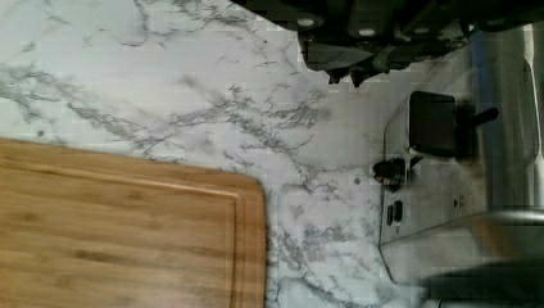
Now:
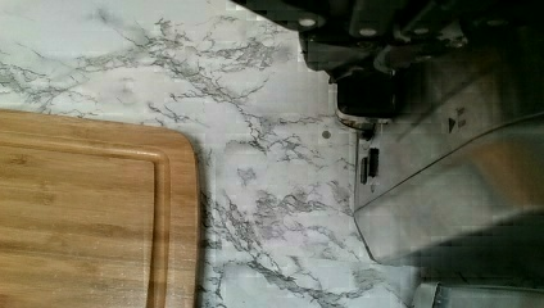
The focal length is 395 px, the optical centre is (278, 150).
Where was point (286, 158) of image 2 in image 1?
[327, 198]
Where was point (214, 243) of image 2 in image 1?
[273, 262]
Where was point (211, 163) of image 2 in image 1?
[270, 201]
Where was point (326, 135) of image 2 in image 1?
[357, 181]
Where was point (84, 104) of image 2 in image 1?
[176, 151]
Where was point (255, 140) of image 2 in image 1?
[304, 184]
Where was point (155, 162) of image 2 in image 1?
[234, 200]
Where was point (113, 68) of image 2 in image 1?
[198, 124]
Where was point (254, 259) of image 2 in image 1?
[303, 277]
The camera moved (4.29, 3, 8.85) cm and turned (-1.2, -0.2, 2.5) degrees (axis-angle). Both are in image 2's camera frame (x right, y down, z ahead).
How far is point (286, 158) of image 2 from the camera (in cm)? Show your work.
In image 1: (327, 198)
Lens distortion: small
Corrected for the turn = (327, 198) rotated by (1.2, 0.2, -2.5) degrees = (330, 187)
Parallax in x = 330 - 286 = 44 px
Pixels from centre = 330 - 278 = 52 px
Depth = (focal length * move right - pixels from centre * move ahead) / parallax = (395 * 4.29 - 52 * 8.85) / 44 = (1694.55 - 460.2) / 44 = 1234.35 / 44 = 28.1 cm
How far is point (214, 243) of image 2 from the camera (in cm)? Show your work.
In image 1: (273, 262)
Lens distortion: small
Corrected for the turn = (273, 262) rotated by (1.2, 0.2, -2.5) degrees = (279, 253)
Parallax in x = 279 - 214 = 65 px
Pixels from centre = 279 - 278 = 1 px
Depth = (focal length * move right - pixels from centre * move ahead) / parallax = (395 * 4.29 - 1 * 8.85) / 65 = (1694.55 - 8.85) / 65 = 1685.7 / 65 = 25.9 cm
